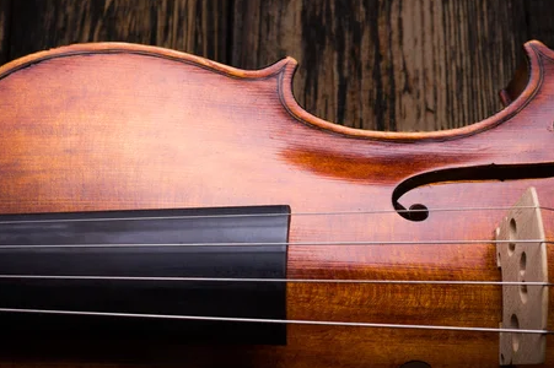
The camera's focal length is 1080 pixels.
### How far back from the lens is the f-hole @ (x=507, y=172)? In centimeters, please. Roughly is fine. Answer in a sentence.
The depth of the f-hole @ (x=507, y=172) is 32 cm.

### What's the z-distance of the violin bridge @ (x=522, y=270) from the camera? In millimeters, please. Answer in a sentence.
The range from the camera to the violin bridge @ (x=522, y=270) is 288 mm.

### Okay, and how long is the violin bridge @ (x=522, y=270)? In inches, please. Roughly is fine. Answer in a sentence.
A ruler laid along the violin bridge @ (x=522, y=270) would read about 2 in.

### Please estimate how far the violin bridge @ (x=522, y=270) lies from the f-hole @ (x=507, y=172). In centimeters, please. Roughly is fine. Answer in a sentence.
The distance separating the violin bridge @ (x=522, y=270) and the f-hole @ (x=507, y=172) is roughly 4 cm.

